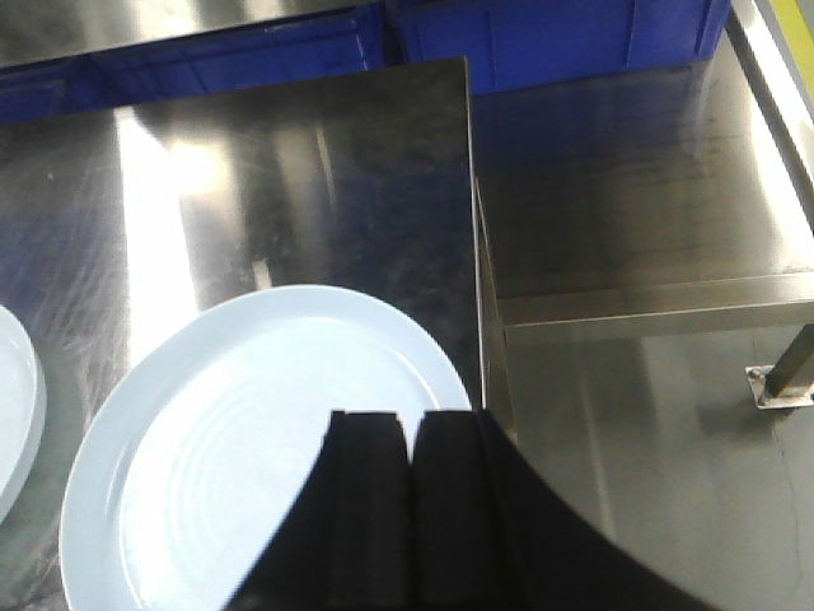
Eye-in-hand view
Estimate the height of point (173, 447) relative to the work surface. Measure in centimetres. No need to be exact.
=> About 0 cm.
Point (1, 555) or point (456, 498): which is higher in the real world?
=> Point (456, 498).
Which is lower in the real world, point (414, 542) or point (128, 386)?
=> Point (128, 386).
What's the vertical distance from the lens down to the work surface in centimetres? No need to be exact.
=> About 27 cm.
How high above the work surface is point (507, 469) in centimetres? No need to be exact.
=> About 18 cm.
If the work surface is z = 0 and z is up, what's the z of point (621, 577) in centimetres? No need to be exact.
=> About 19 cm.
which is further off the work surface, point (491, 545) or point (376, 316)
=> Point (491, 545).
